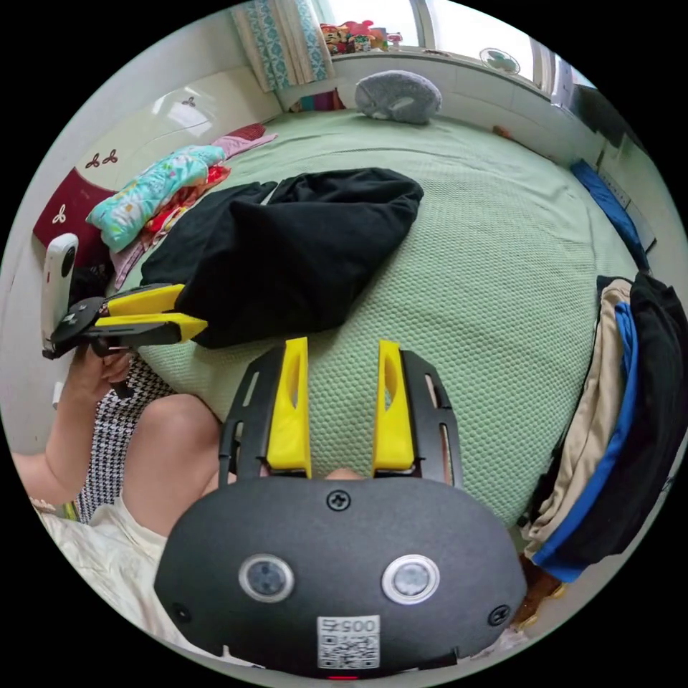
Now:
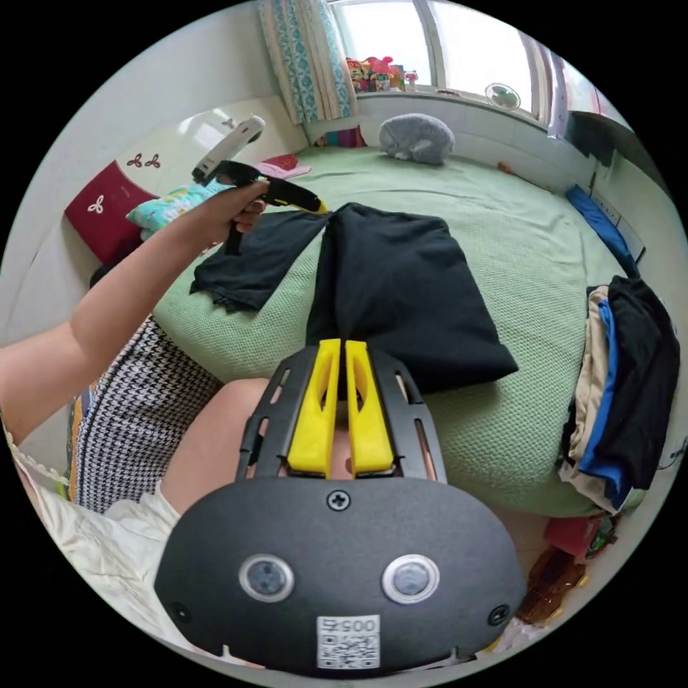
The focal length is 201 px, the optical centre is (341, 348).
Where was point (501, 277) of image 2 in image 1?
[481, 256]
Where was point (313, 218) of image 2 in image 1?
[253, 192]
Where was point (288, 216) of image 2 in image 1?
[230, 193]
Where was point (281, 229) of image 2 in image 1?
[218, 211]
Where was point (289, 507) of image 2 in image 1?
on the gripper
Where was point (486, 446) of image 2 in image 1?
hidden
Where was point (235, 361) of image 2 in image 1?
[169, 369]
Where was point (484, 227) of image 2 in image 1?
[465, 189]
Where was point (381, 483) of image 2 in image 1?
on the gripper
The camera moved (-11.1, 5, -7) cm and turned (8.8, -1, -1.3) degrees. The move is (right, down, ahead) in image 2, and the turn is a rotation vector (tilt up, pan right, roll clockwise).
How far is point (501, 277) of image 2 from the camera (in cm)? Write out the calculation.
In image 1: (481, 256)
Lens distortion: too large to triangulate
Depth ≈ 30.6 cm
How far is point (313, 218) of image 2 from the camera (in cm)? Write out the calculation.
In image 1: (253, 192)
Lens distortion: too large to triangulate
Depth ≈ 47.2 cm
